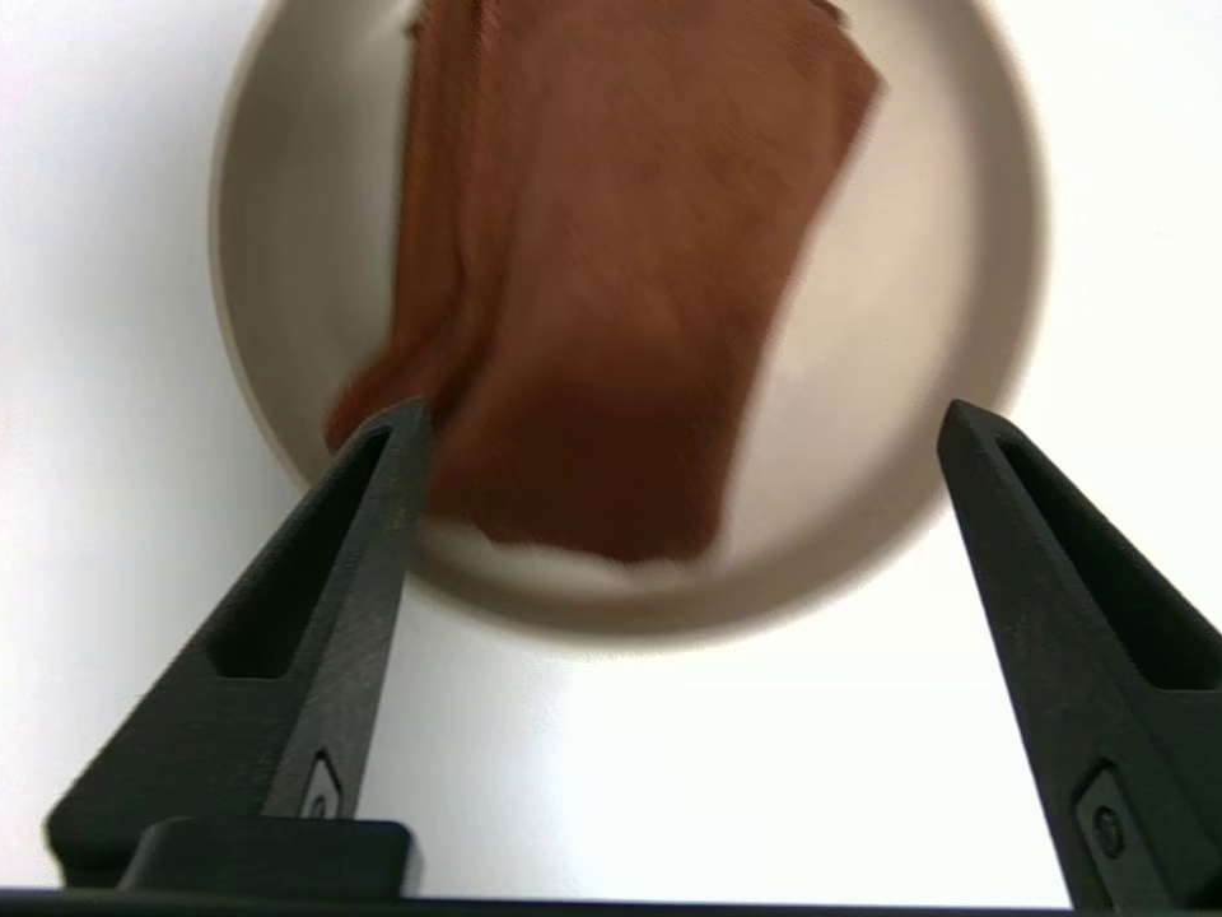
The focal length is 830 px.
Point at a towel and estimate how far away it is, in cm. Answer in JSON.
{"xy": [634, 125], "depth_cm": 20.4}
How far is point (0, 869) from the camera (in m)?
0.242
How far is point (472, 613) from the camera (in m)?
0.222
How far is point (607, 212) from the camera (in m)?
0.204
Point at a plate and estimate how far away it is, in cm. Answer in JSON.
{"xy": [912, 301], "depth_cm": 23.9}
